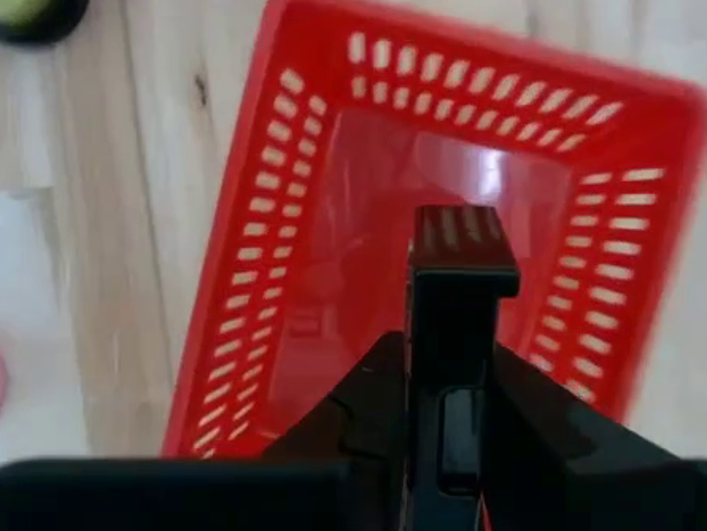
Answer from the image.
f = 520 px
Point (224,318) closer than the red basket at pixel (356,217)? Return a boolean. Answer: True
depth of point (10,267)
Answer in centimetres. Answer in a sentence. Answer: The depth of point (10,267) is 19.8 centimetres.
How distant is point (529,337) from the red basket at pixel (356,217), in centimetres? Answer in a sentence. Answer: distance from the red basket at pixel (356,217) to point (529,337) is roughly 7.5 centimetres
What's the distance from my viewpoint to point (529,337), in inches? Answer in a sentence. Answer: The depth of point (529,337) is 7.1 inches.
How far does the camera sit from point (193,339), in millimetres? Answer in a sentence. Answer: From the lens, point (193,339) is about 135 millimetres away.
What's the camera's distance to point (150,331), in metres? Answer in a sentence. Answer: The estimated depth of point (150,331) from the camera is 0.196 metres.
